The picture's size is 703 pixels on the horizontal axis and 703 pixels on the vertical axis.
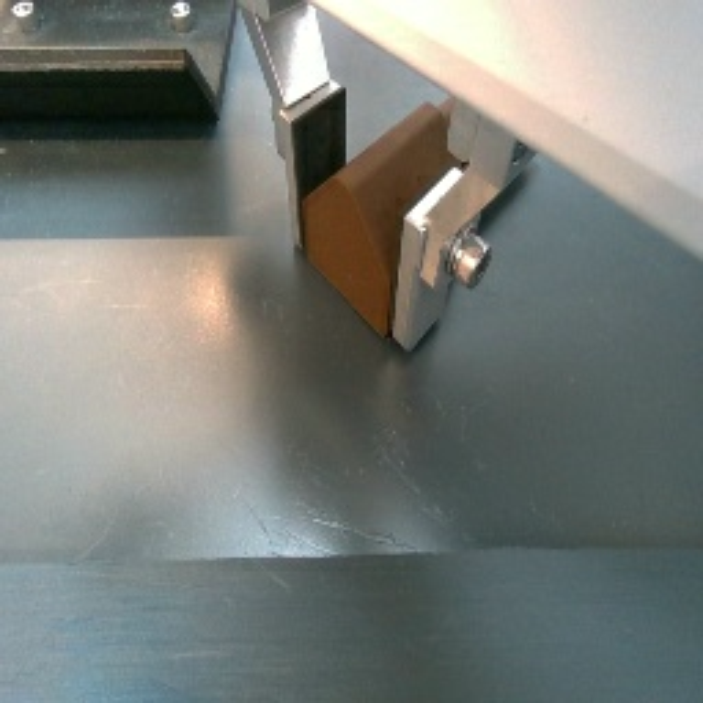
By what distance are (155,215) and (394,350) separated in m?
0.102

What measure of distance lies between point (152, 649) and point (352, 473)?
2.38 inches

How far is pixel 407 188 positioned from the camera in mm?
128

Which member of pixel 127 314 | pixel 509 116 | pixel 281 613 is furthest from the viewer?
pixel 127 314

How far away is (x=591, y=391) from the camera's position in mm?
136

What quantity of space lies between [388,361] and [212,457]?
5.9 cm

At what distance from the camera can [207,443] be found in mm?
128

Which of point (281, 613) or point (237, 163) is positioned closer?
point (281, 613)

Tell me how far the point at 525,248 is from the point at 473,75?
0.104 meters

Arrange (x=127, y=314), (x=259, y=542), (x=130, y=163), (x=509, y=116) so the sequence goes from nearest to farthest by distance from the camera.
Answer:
(x=509, y=116), (x=259, y=542), (x=127, y=314), (x=130, y=163)

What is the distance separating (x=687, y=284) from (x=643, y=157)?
131 mm

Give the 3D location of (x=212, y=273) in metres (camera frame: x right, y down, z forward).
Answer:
(-0.047, -0.021, 0.155)

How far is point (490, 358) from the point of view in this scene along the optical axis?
0.141m

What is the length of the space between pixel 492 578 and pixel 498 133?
0.247 ft

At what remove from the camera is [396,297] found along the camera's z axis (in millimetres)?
125

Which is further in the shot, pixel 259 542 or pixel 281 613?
pixel 259 542

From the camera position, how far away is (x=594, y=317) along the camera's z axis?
0.149 metres

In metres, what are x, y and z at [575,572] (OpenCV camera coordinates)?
(0.054, 0.039, 0.100)

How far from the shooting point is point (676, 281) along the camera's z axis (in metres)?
0.156

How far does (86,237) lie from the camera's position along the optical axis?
0.530ft

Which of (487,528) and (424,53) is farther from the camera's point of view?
(487,528)

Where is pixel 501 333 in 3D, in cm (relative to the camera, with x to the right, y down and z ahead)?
(5.4, -0.5, 14.5)

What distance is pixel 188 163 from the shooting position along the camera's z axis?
179 millimetres
